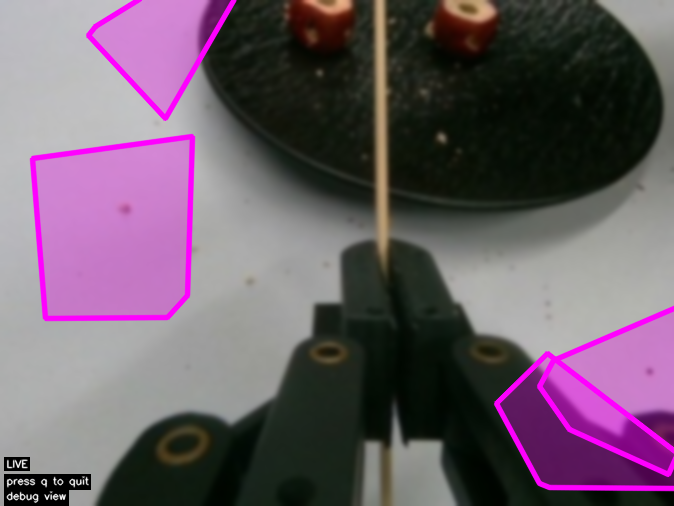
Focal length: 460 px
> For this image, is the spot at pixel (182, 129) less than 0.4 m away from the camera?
yes
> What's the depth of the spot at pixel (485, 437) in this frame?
0.059 m
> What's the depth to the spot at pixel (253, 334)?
0.144 m
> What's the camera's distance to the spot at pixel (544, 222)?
0.181 m
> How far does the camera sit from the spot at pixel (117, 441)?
0.124 m
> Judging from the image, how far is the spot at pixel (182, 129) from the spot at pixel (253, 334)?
0.100 m
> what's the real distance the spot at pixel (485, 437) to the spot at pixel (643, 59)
0.230 m
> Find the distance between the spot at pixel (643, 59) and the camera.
0.214 m
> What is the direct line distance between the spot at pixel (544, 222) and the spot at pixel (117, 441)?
0.166 m
